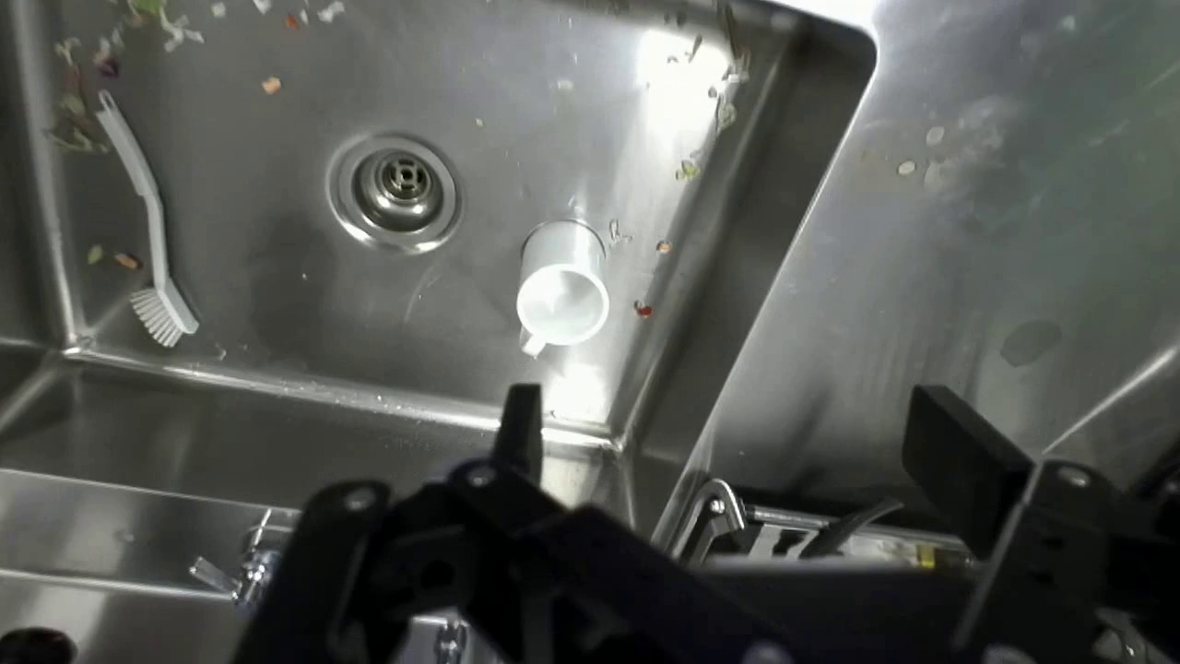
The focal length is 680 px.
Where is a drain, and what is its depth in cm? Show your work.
Location: (391, 181)
Edges: (330, 194), (457, 194)
Apparent size = 457 - 330 = 127 px
True size ≈ 12.0 cm
Depth = focal length × true size / apparent size = 680 × 12.0 / 127 = 64.3 cm
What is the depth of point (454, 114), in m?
0.61
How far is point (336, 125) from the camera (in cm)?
61.1
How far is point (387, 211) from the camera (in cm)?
66.3
